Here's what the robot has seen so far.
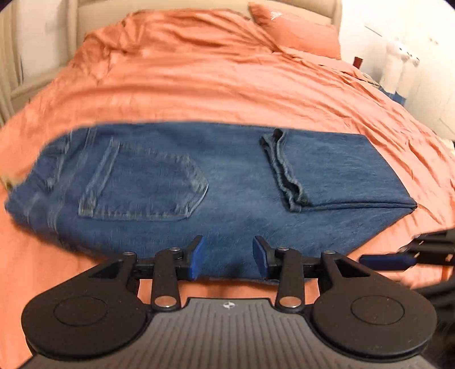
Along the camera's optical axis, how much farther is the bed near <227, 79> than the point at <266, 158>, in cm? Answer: 20.2cm
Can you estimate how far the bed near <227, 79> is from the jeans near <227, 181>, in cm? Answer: 38.6cm
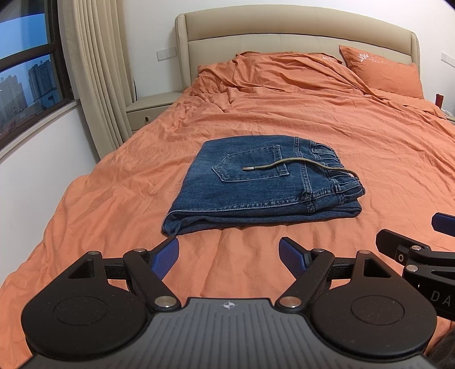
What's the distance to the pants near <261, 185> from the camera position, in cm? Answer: 33.1cm
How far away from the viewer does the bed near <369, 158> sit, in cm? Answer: 43.7cm
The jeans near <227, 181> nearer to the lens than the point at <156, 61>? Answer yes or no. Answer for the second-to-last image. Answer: yes
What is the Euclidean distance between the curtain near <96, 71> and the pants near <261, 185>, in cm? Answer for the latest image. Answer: 126.7cm
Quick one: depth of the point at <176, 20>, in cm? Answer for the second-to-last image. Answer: 71.4cm
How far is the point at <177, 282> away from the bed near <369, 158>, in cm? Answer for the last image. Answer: 49.9cm
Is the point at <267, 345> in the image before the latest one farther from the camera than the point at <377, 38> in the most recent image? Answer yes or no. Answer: no
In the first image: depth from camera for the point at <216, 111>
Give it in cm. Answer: 39.6cm
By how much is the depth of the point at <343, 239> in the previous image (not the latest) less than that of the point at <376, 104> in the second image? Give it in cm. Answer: 52.0cm
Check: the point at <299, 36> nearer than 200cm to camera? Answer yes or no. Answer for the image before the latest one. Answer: yes
